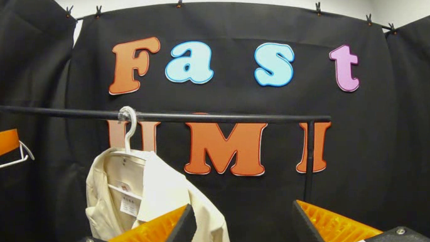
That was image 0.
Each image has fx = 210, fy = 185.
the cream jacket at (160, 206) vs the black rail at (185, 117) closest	the cream jacket
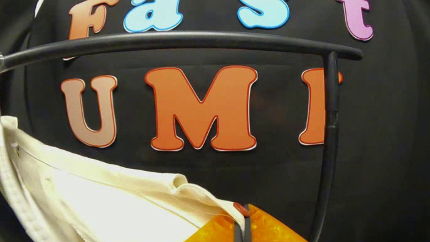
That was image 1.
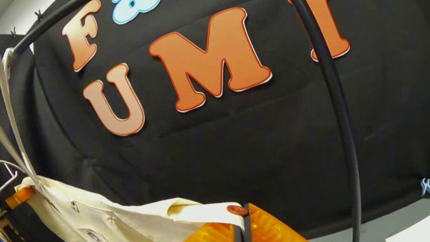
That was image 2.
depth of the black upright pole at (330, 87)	213 mm
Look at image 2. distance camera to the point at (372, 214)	767 mm
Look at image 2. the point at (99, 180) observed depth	956 mm
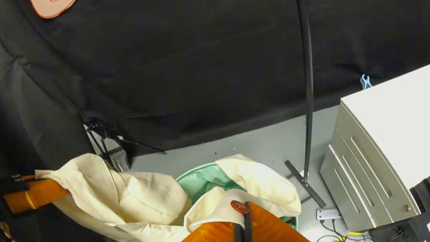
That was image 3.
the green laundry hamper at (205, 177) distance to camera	551 mm
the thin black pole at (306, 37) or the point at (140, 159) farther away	the point at (140, 159)
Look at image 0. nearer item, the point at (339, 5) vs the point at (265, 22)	the point at (265, 22)
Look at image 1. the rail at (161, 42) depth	153 mm
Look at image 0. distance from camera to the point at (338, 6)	1245 mm
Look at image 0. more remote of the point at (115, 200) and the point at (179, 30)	the point at (179, 30)
